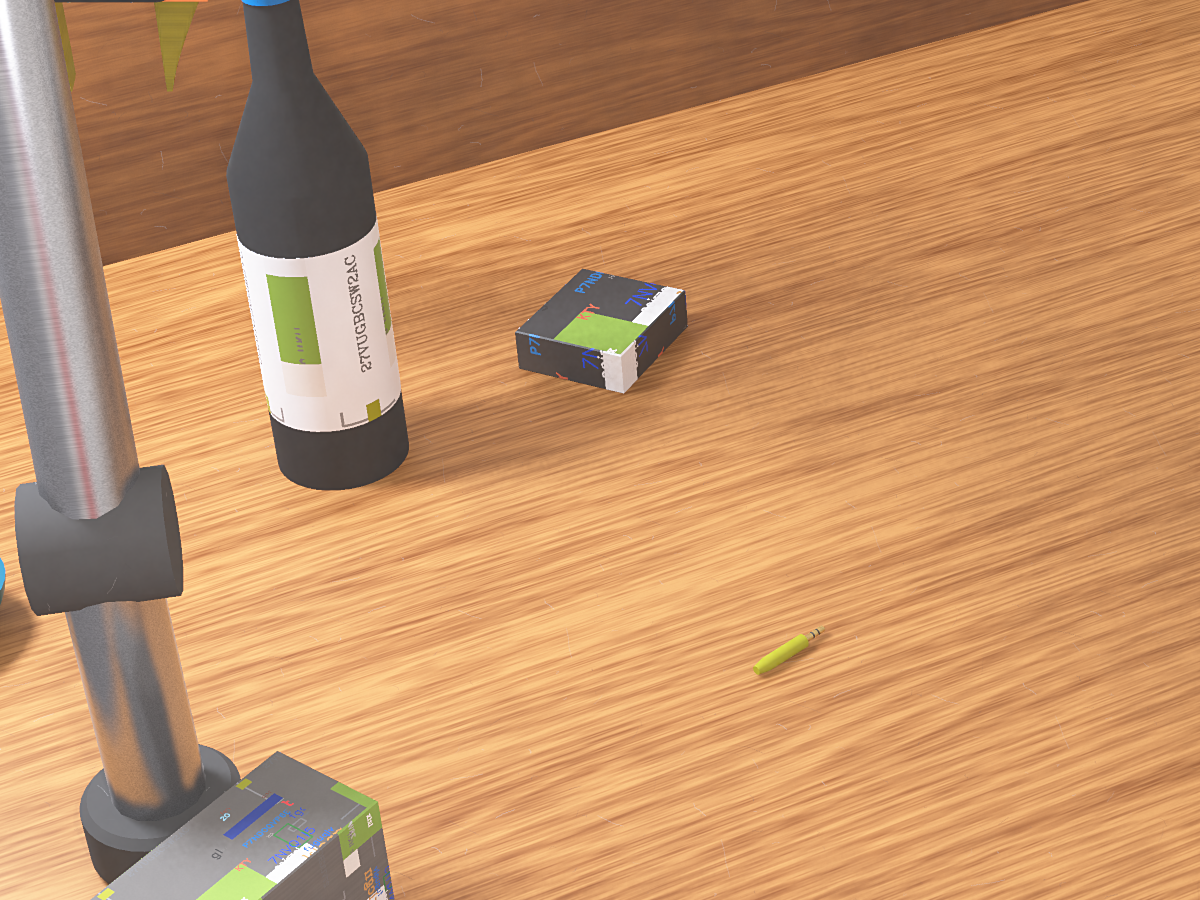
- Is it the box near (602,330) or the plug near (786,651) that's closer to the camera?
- the plug
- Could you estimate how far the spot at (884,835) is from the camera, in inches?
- 44.0 inches
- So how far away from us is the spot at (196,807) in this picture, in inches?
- 43.9 inches
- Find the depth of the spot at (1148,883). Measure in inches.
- 42.5 inches
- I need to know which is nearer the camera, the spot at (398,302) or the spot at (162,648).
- the spot at (162,648)
